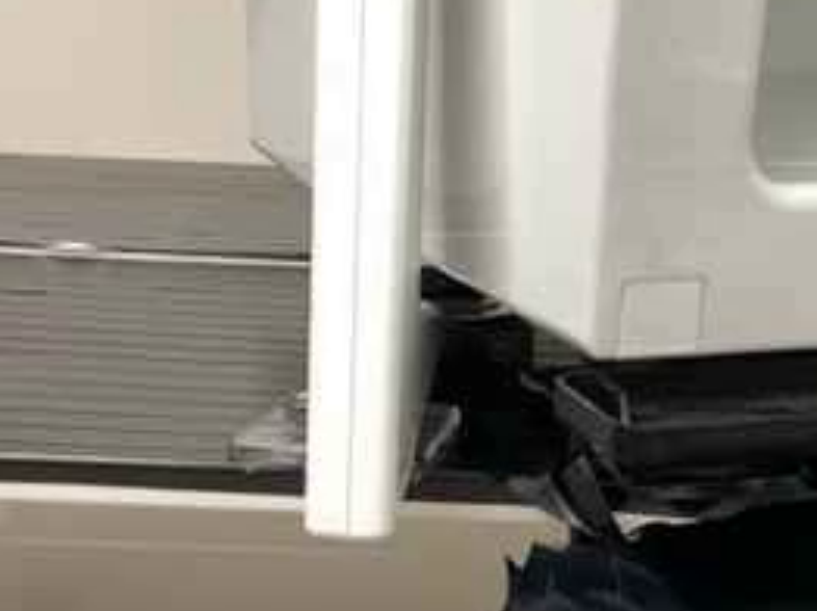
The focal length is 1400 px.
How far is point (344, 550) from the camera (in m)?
0.36
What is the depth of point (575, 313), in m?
0.28
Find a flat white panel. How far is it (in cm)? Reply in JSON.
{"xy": [372, 173], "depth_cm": 27.7}
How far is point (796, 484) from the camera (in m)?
0.37
